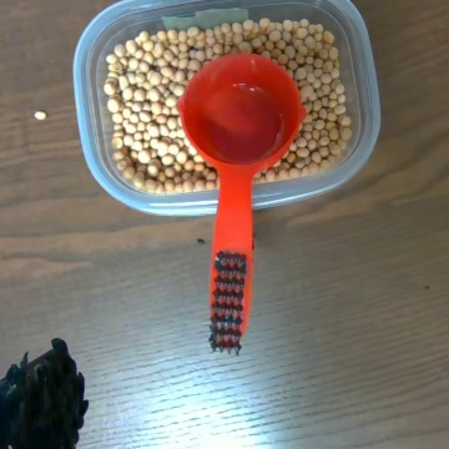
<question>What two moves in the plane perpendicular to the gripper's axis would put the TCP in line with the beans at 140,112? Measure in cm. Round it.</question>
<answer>The alignment correction needed for the beans at 140,112 in the gripper's frame is 7 centimeters left and 3 centimeters up.</answer>
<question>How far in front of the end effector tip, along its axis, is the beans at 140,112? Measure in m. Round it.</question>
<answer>Along where the gripper points, the separation between its tips and the beans at 140,112 is 0.16 meters.</answer>
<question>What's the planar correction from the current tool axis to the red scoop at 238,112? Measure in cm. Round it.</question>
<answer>To line the gripper up with the red scoop at 238,112 in its own frame, it should move 2 centimeters left and 3 centimeters up.</answer>
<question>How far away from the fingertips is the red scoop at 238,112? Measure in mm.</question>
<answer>Straight-line range from the fingertips to the red scoop at 238,112: 162 millimeters.</answer>
